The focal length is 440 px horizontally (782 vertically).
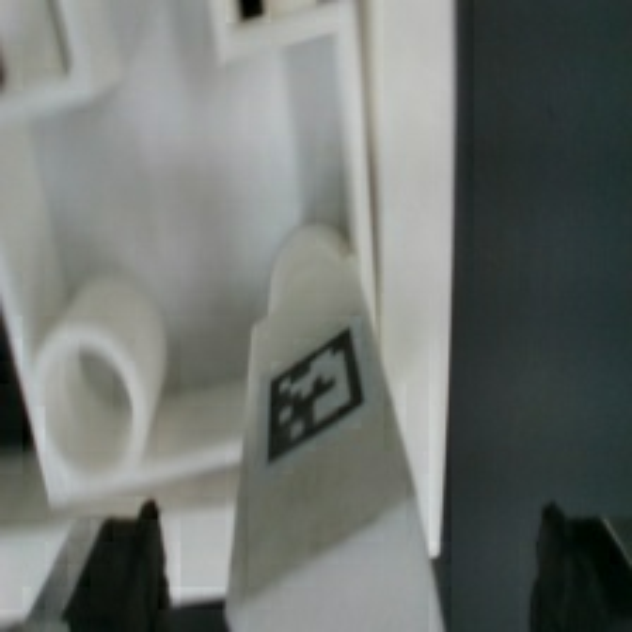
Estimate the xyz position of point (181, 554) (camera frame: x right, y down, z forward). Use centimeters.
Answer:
(-4.4, 4.4, 14.3)

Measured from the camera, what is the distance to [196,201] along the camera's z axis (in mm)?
148

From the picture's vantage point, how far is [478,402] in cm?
17.4

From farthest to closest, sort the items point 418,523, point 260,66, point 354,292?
point 260,66
point 354,292
point 418,523

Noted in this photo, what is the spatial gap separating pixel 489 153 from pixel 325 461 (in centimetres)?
10.1

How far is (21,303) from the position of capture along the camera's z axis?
127mm

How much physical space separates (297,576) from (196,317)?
96 millimetres

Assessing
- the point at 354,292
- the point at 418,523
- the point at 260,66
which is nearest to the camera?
the point at 418,523

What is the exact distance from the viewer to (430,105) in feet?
0.39

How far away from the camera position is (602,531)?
0.07 meters

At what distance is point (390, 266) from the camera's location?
12.9 centimetres

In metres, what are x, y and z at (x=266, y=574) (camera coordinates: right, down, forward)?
(-0.009, 0.024, 0.074)

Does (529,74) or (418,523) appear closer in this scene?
(418,523)

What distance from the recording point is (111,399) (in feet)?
0.52

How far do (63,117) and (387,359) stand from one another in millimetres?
108

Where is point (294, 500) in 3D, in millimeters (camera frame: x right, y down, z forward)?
(-5, 19, 80)

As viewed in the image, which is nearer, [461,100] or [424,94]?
[424,94]

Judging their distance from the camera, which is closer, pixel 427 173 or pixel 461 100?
pixel 427 173

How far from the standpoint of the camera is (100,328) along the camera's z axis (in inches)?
5.13

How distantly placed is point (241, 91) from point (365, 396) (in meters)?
0.08

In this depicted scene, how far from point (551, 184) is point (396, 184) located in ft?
0.23

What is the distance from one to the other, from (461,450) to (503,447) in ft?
0.06

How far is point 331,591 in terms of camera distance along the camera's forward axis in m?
0.07
